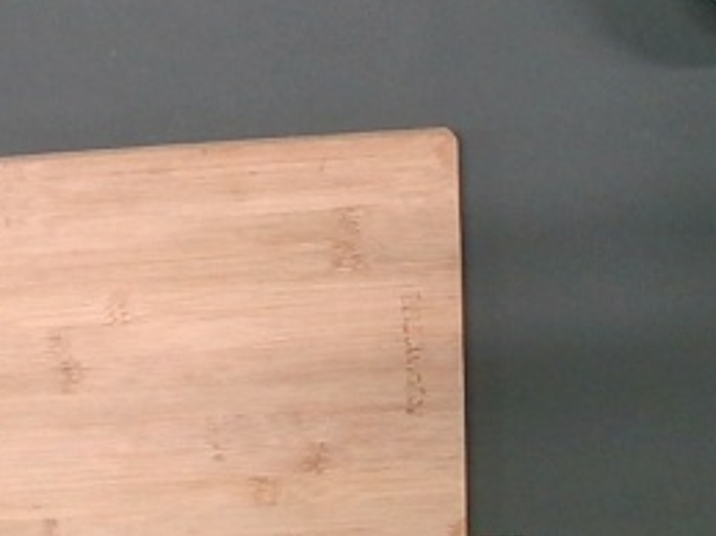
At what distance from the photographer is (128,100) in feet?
1.768

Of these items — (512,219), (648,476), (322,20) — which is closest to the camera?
(322,20)

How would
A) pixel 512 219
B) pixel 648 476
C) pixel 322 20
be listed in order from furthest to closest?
1. pixel 648 476
2. pixel 512 219
3. pixel 322 20

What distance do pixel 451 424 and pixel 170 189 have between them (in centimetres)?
19.9

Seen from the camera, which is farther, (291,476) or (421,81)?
(291,476)

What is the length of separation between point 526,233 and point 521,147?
0.151 feet

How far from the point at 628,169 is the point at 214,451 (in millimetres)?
267

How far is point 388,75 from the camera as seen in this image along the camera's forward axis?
548mm

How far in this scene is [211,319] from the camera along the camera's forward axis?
0.565 metres

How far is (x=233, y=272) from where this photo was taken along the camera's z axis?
558mm

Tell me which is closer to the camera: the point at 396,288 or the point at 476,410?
the point at 396,288

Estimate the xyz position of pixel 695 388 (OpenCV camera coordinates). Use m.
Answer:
(0.182, 0.065, 0.613)

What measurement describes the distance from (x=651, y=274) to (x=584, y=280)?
1.38 inches

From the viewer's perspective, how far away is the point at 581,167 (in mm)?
571

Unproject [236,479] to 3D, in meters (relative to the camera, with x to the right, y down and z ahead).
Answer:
(-0.068, 0.116, 0.595)

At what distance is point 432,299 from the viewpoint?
57.2 centimetres

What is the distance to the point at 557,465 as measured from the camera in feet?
2.034

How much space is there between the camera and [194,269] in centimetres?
55.6

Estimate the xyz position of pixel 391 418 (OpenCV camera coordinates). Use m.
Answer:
(0.017, 0.081, 0.592)

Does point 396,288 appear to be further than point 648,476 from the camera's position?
No

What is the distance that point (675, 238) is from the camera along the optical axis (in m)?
0.587

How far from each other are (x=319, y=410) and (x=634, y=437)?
177mm
